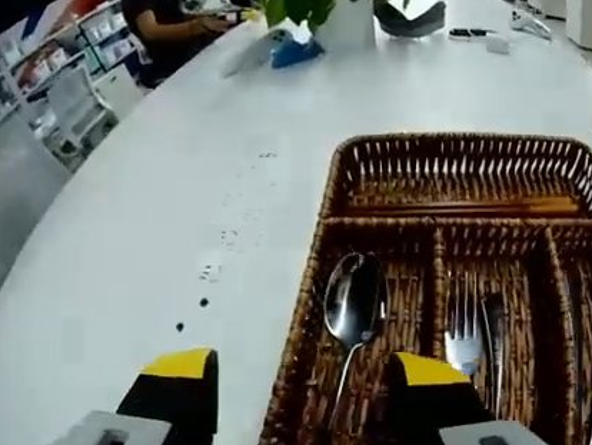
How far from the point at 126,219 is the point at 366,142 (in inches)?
13.29

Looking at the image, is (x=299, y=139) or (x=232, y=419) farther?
(x=299, y=139)

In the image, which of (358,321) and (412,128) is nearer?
(358,321)

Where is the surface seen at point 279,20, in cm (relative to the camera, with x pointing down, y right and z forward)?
(-35.9, -3.3, 45.4)

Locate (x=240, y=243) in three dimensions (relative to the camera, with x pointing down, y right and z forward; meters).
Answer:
(0.021, -0.054, 0.291)

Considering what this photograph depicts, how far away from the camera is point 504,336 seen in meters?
0.154

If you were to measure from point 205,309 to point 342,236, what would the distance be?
13.8 cm

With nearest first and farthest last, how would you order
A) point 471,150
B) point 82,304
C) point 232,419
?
point 232,419 → point 471,150 → point 82,304

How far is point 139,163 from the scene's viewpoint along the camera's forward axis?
0.488m

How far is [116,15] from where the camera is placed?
3218 mm

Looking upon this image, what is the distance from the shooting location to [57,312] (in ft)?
0.999

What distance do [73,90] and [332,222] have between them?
2.453 metres

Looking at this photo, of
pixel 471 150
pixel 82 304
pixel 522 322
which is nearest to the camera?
pixel 522 322

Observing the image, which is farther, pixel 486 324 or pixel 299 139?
pixel 299 139

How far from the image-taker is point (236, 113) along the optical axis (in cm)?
48.7

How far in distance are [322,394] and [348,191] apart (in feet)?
0.576

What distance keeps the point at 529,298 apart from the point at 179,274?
0.311 metres

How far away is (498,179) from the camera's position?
0.772 ft

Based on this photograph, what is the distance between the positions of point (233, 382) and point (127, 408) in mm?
152

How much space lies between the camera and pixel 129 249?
340 mm

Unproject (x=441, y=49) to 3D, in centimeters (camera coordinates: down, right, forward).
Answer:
(-32.8, 27.6, 45.9)

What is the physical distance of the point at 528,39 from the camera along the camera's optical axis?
1.395ft

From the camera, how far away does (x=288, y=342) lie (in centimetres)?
16.1
